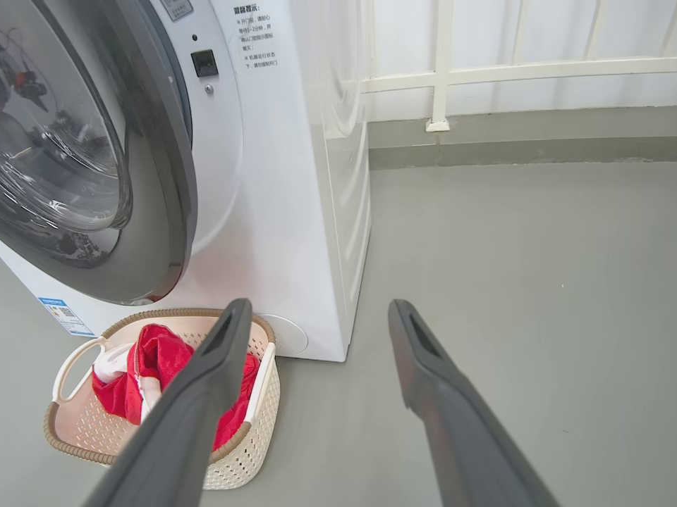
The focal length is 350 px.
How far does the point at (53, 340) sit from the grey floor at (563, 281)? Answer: 112.6 cm
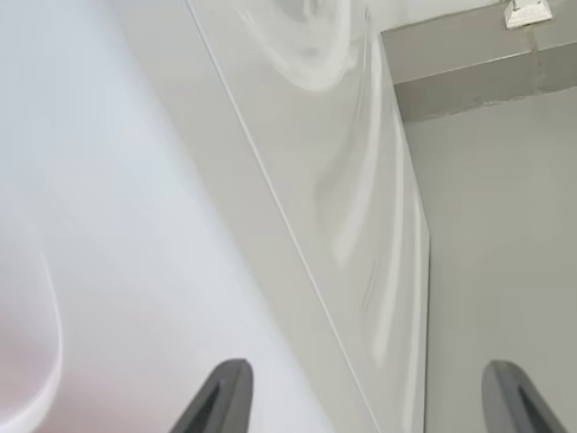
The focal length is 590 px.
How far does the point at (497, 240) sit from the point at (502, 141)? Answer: 25.0 cm
